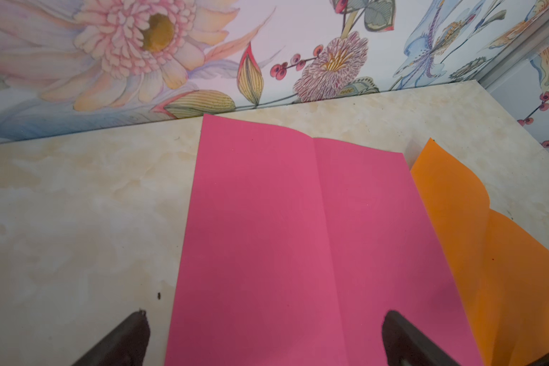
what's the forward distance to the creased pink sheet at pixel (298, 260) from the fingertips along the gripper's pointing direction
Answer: 6.6 cm
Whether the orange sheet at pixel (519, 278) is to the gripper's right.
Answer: yes
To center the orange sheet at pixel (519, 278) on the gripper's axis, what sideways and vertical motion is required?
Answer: right 24.3 cm and down 8.6 cm
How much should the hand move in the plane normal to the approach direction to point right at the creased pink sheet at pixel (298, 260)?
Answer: right 2.2 cm and down 2.8 cm
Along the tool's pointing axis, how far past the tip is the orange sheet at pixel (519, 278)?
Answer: 10.6 cm
